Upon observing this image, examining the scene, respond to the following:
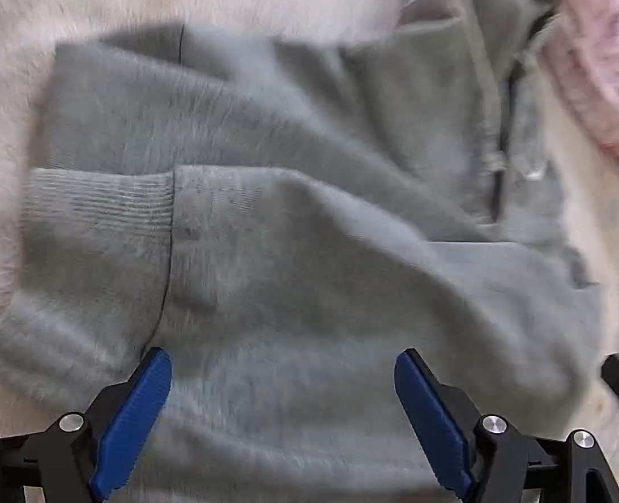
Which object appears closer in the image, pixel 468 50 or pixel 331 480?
pixel 331 480

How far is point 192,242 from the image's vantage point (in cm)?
10.7

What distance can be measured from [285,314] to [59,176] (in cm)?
9.9

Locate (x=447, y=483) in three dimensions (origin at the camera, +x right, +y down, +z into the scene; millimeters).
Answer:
(35, 55, 65)

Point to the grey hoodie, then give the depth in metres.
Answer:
(311,248), 0.125 metres

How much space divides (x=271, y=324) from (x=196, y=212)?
0.160 ft

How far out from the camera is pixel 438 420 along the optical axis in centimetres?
7.9

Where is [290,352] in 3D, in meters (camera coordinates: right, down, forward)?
(-0.007, 0.039, 0.130)

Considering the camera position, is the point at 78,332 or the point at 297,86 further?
the point at 297,86

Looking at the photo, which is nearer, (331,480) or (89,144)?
(89,144)

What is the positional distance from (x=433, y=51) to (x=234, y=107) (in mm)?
138

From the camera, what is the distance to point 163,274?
0.107 meters

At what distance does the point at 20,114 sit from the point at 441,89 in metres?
0.218

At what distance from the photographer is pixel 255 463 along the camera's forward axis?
0.425ft

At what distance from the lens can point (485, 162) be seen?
19.1 centimetres

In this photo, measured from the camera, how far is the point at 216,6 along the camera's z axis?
0.478 ft

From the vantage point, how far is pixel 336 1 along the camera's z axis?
180mm

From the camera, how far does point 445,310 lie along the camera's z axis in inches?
5.71
